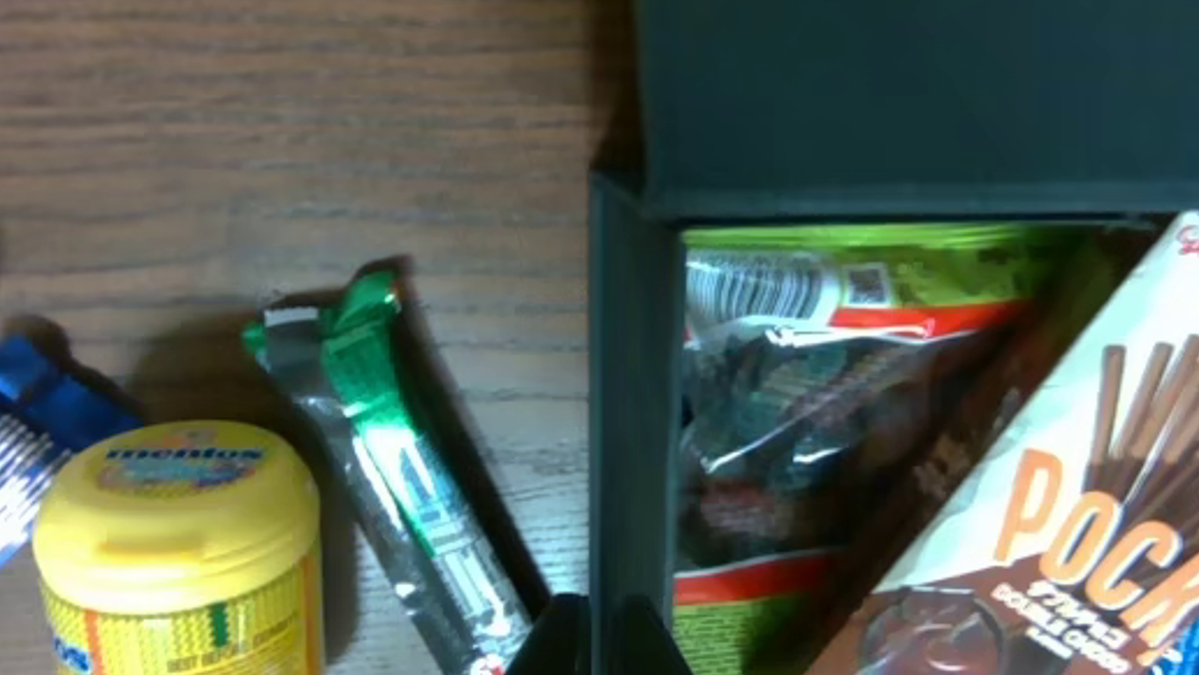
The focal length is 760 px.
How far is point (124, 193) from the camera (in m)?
0.17
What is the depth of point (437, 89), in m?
0.17
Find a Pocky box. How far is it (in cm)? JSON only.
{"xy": [1153, 469], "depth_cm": 15.4}
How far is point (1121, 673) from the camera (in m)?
0.17
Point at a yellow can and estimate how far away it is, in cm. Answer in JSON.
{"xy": [179, 534], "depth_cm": 15.0}
